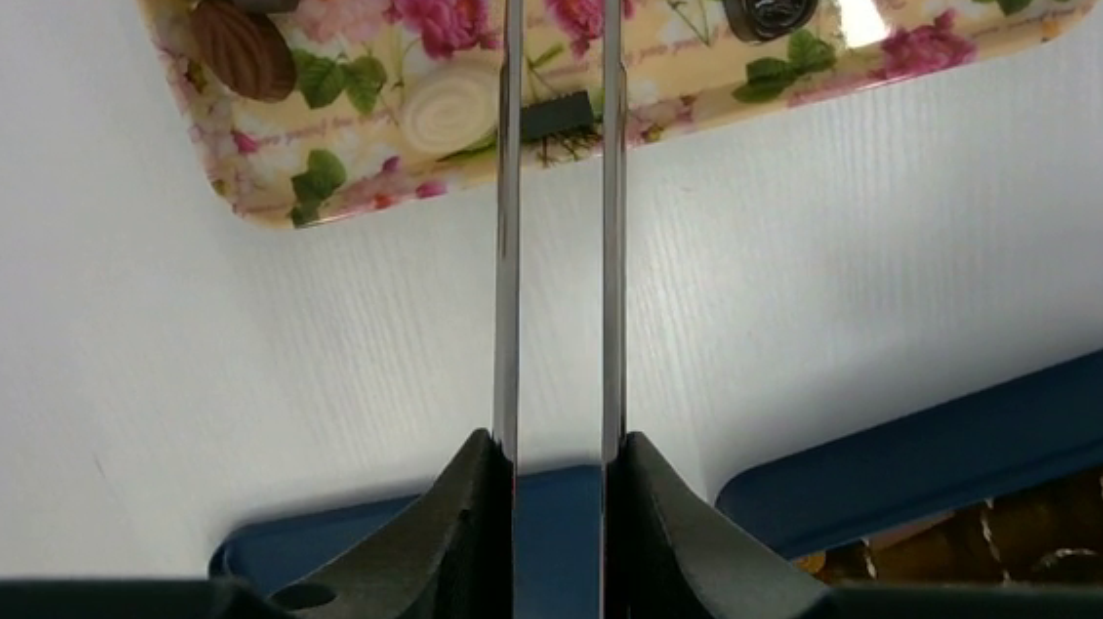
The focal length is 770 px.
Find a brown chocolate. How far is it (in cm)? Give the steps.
Position in the image: (243, 45)
Endpoints: (217, 76), (271, 22)
Size in the image = √((271 − 217)² + (76 − 22)²) = 76 px
Actual size ≈ 2.4 cm
Depth = focal length × actual size / size in the image = 770 × 2.4 / 76 = 24.3 cm
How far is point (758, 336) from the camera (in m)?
0.29
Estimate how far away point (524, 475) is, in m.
0.31
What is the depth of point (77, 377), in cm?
29.9
